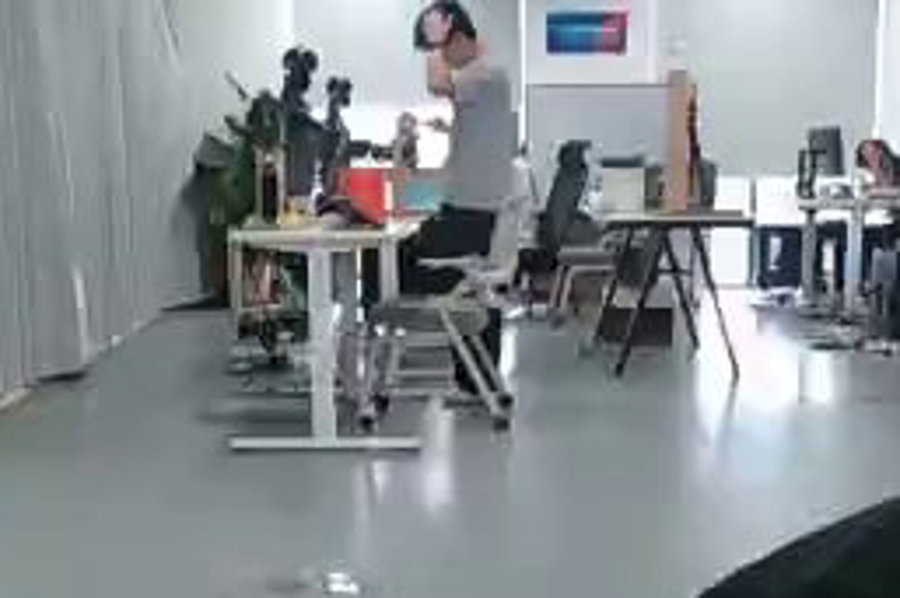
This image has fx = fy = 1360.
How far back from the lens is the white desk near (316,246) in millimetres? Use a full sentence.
The distance from the camera to the white desk near (316,246) comes out to 4316 mm.
